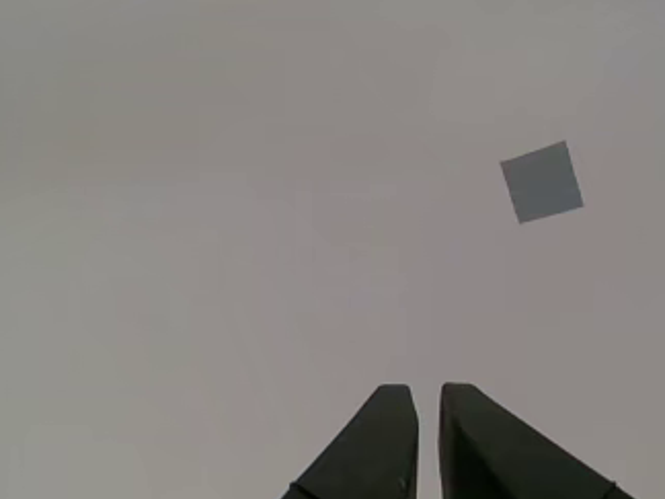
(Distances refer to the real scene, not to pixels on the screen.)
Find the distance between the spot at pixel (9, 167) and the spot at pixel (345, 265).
14.1 centimetres
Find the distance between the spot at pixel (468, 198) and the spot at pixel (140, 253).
12.4 centimetres
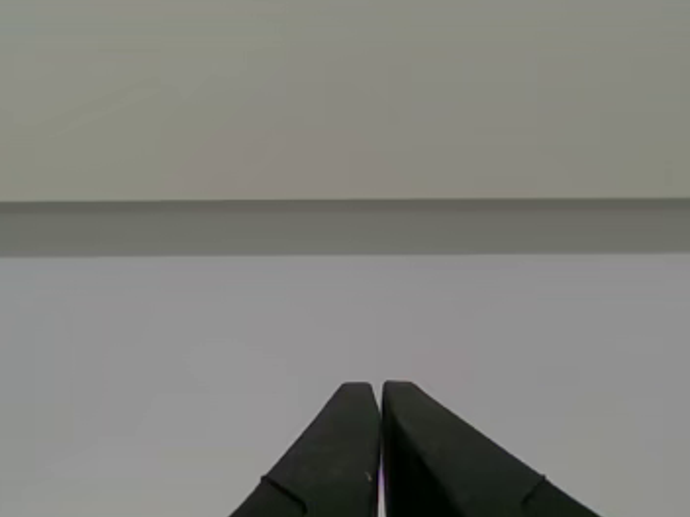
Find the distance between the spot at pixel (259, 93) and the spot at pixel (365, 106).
6.0 centimetres
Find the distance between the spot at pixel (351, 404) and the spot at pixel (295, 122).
35.9 centimetres
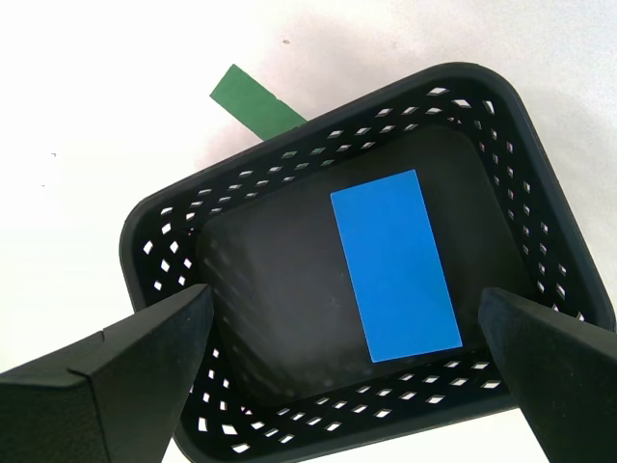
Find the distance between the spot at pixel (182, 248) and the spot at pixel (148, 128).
8.6 centimetres
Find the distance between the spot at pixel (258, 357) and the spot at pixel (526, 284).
15.0 centimetres
